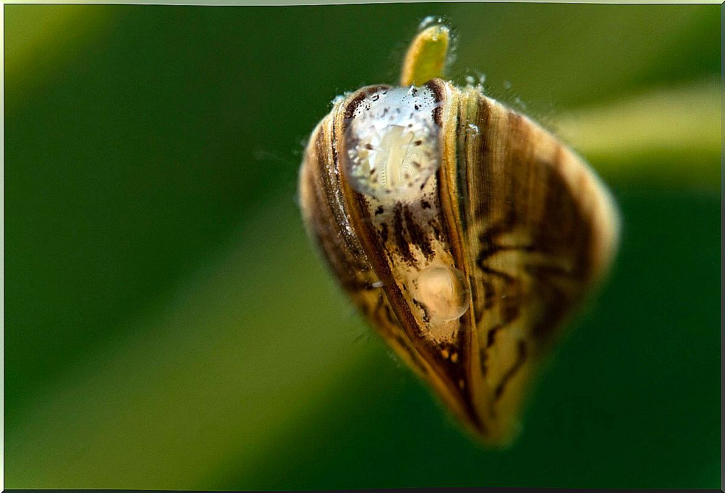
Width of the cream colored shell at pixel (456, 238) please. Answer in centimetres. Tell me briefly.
The true width of the cream colored shell at pixel (456, 238) is 1.4 centimeters.
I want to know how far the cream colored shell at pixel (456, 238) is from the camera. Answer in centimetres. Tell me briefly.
The z-distance from the camera to the cream colored shell at pixel (456, 238) is 4.1 centimeters.
